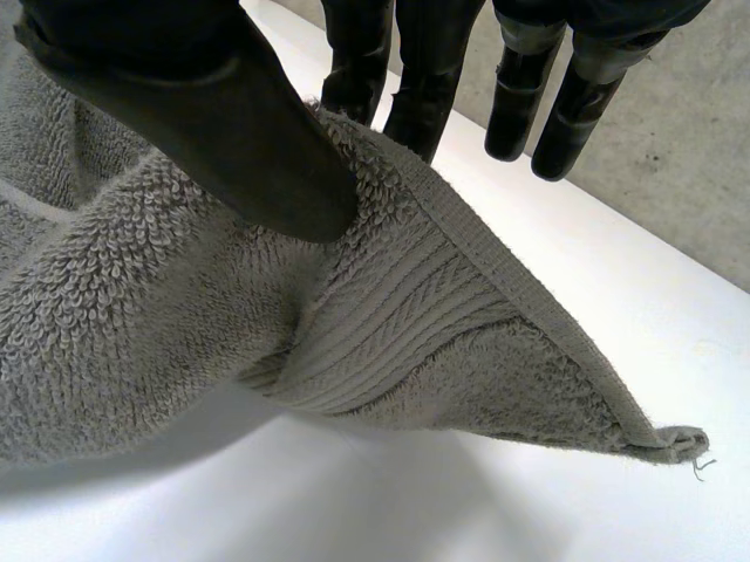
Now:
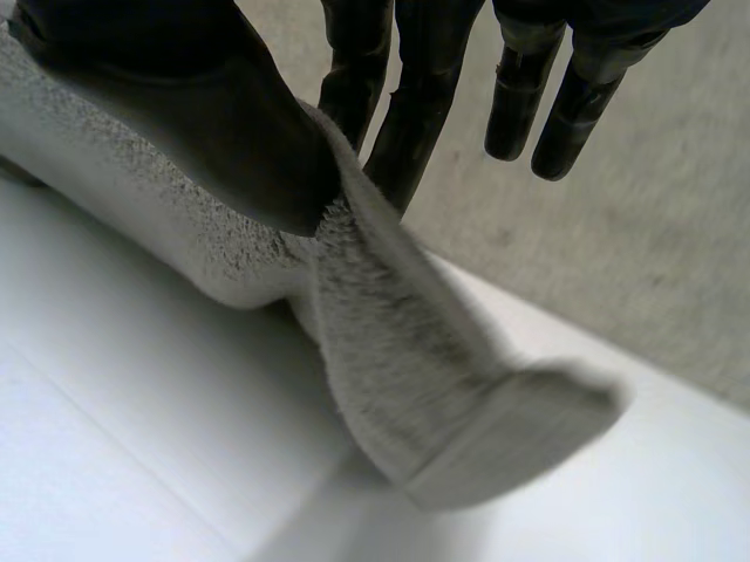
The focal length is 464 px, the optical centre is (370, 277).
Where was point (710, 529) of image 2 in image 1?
out of view
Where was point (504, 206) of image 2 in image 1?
[661, 124]
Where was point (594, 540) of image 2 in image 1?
[718, 510]
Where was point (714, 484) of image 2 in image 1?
out of view
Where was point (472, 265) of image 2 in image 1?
[606, 191]
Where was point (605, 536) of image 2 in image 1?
[732, 509]
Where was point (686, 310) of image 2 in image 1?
out of view
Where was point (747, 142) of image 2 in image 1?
out of view
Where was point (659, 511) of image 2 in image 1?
out of view
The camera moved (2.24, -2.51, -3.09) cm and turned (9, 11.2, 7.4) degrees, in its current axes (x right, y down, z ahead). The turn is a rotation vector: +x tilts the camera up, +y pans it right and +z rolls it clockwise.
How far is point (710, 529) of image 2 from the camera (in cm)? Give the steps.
Same point in image 1: out of view, so can't triangulate
Depth ≈ 41.3 cm
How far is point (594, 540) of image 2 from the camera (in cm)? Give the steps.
Same point in image 1: (718, 510)
Lens distortion: small
Without the rotation = (718, 510) rotated by (-9, -11.2, -7.4) degrees = (643, 531)
Parallax in x = 643 - 594 = 49 px
Pixels from centre = 643 - 370 = 273 px
Depth = (focal length * move right - pixels from centre * move ahead) / parallax = (464 * 2.24 - 273 * (-3.09)) / 49 = (1039.36 - (-843.57)) / 49 = 1882.93 / 49 = 38.4 cm
